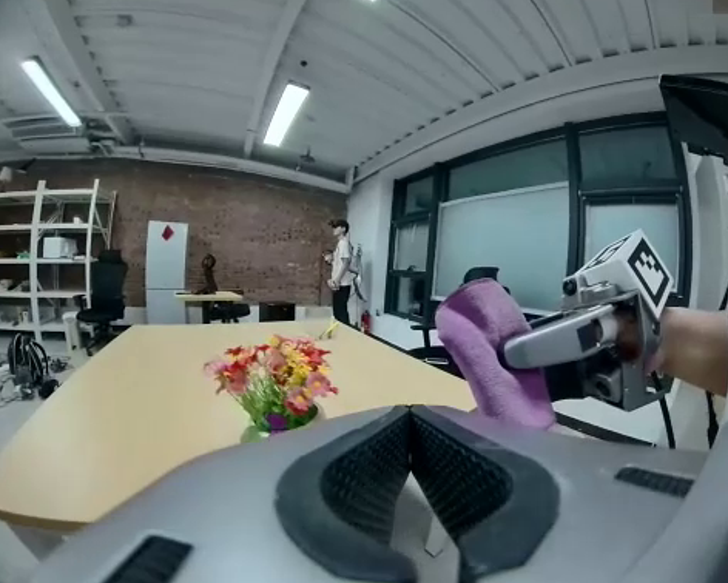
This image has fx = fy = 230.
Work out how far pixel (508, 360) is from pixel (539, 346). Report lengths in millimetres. It comes to 26 mm.
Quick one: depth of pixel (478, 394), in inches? Maybe 6.5 in.
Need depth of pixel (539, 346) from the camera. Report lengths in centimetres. Around 14.1 cm.
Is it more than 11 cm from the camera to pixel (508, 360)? yes
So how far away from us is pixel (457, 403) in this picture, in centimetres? About 49.9 cm.
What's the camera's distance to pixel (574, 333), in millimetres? Pixel (574, 333) sits about 130 mm away.
